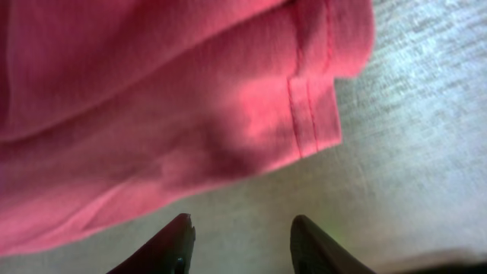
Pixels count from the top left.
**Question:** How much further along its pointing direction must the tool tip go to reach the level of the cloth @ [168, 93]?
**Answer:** 0.009 metres.

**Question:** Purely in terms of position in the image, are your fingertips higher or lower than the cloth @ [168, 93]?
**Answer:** Lower.

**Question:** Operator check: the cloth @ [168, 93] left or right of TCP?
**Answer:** Left.

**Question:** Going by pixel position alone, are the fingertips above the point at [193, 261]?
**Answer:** Yes.

